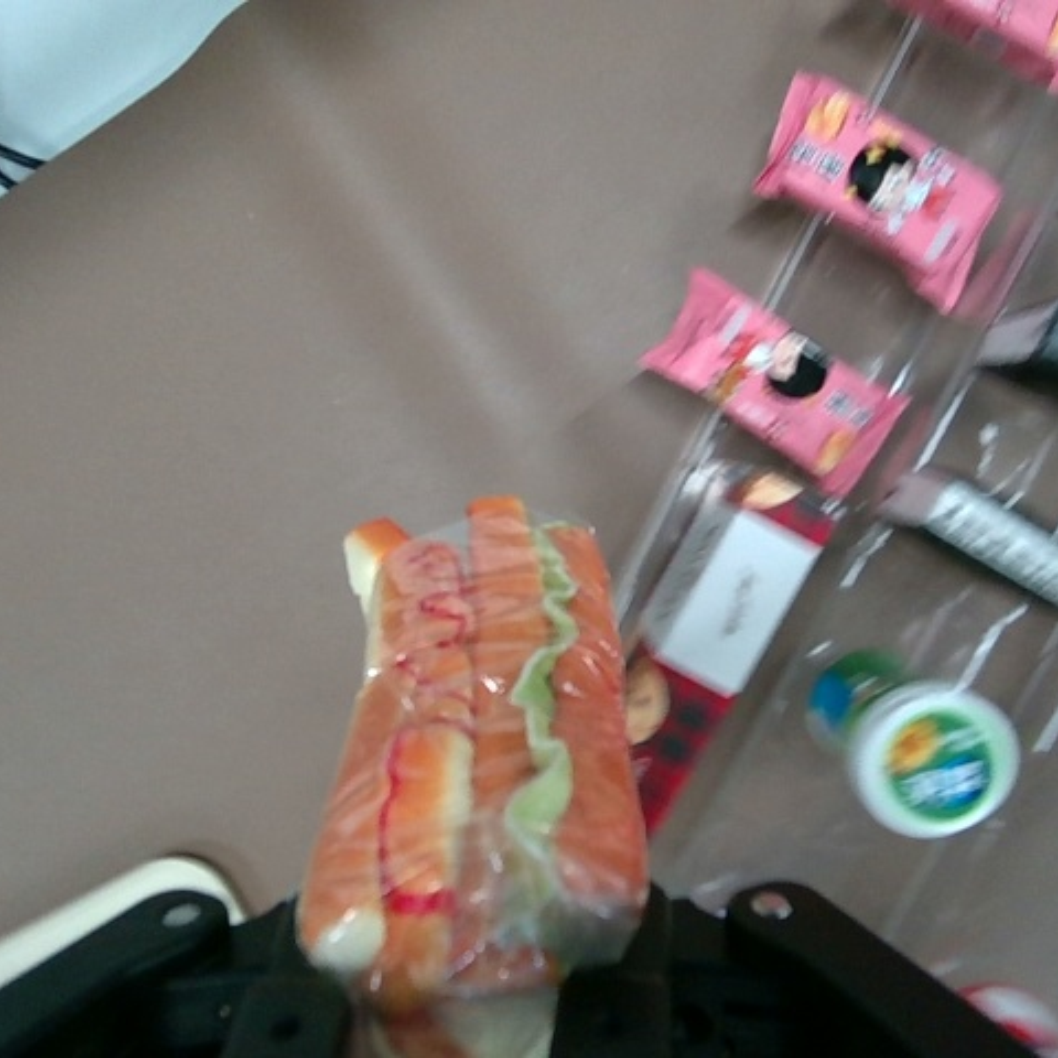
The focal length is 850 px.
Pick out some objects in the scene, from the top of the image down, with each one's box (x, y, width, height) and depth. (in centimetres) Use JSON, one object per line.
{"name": "pink snack packet", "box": [754, 73, 247, 240], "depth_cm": 39.4}
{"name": "pink snack packet", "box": [639, 271, 269, 225], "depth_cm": 40.4}
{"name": "red and white box", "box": [626, 472, 212, 361], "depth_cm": 36.7}
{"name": "white round container", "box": [844, 681, 177, 157], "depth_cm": 31.1}

